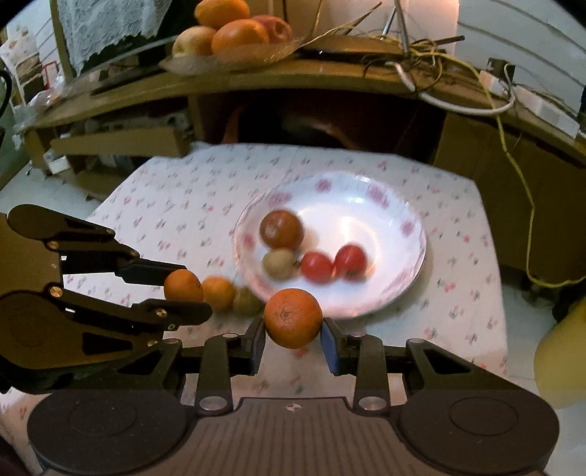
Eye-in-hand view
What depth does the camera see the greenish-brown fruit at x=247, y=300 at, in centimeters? approximately 23 cm
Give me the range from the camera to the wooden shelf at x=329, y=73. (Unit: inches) approximately 12 in
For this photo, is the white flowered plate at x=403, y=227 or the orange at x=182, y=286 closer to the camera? the orange
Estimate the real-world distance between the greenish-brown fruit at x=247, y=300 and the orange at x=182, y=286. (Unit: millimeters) approximately 67 mm
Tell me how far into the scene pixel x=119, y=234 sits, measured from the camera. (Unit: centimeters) approximately 33 cm
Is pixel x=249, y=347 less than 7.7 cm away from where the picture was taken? no
